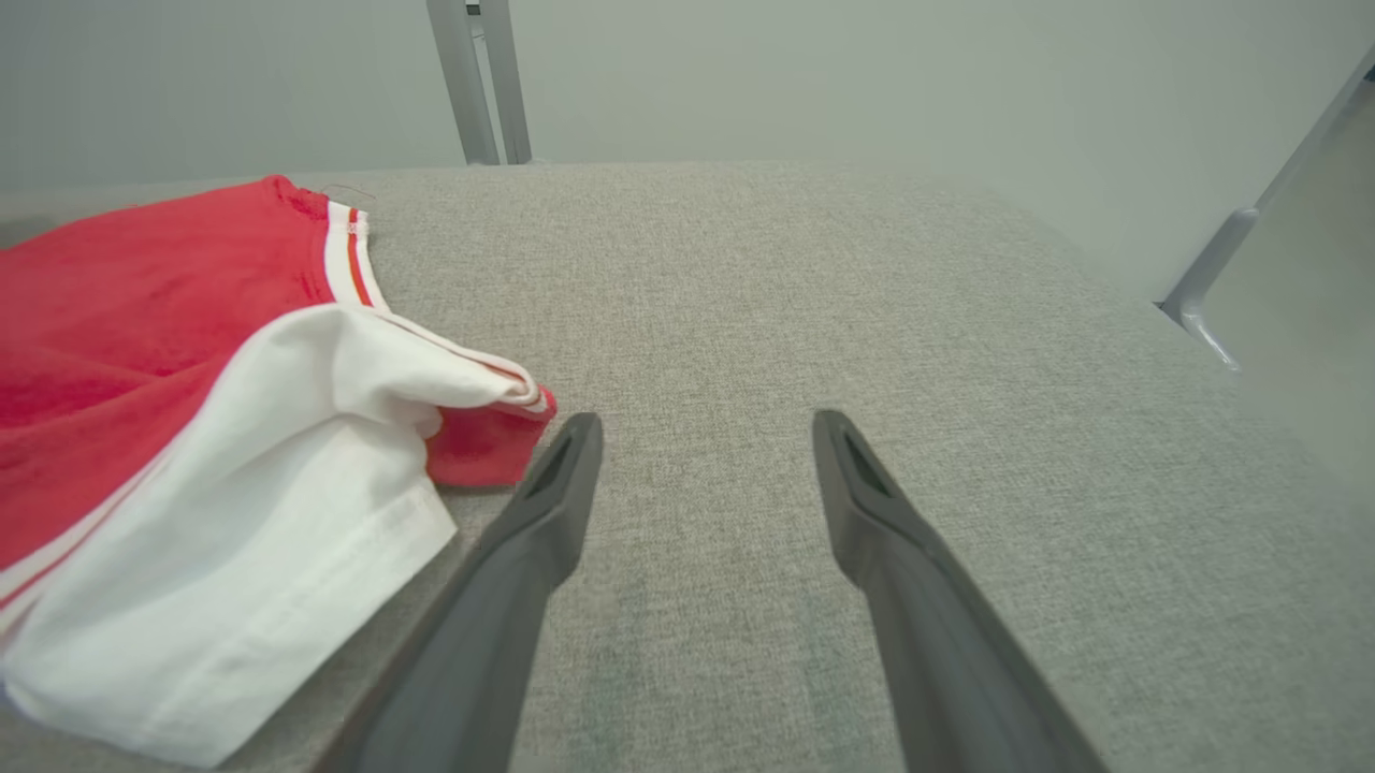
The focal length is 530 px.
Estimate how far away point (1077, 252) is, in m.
0.308
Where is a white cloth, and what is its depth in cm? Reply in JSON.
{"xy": [279, 522], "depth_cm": 11.4}
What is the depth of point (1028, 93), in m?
0.638
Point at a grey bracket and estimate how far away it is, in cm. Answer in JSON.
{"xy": [1205, 272], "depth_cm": 78.2}
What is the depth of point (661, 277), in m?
0.240
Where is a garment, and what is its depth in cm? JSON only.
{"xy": [236, 409], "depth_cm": 11.1}
